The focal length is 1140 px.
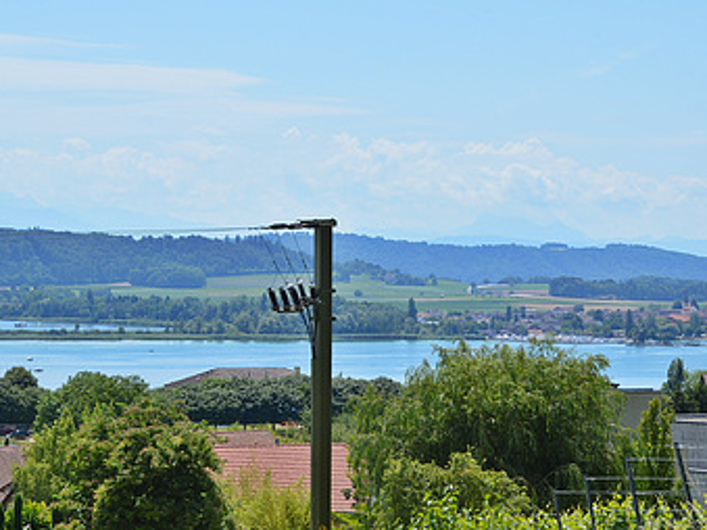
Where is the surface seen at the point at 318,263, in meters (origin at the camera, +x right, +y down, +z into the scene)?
(-0.60, -0.01, 19.28)

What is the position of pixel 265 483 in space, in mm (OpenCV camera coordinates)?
(-3221, 8021, 41661)

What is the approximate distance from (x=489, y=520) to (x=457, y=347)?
1865 cm

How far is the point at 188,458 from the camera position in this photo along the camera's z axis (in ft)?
88.9

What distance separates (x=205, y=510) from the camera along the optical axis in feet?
90.3

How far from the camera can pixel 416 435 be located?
1102 inches

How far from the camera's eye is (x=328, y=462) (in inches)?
767

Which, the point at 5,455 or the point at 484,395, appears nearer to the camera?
the point at 484,395

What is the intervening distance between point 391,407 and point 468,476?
6765mm

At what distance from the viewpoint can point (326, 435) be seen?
19.1m

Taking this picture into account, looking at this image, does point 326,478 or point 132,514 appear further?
point 132,514

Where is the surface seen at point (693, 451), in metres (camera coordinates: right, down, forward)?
(10.32, 5.68, 34.61)

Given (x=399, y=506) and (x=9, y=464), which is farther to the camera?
(x=9, y=464)

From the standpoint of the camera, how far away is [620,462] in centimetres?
2881

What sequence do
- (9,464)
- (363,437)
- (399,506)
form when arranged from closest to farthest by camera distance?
(399,506), (363,437), (9,464)

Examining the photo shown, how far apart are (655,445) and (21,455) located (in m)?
56.6

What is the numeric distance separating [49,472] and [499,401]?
4009cm

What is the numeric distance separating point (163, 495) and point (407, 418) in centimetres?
623

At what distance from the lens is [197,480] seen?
27.5 meters

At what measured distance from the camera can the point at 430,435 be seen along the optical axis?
27.9 m

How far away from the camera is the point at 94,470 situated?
27588mm

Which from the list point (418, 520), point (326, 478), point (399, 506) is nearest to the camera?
point (418, 520)

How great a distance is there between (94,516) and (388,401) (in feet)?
27.9
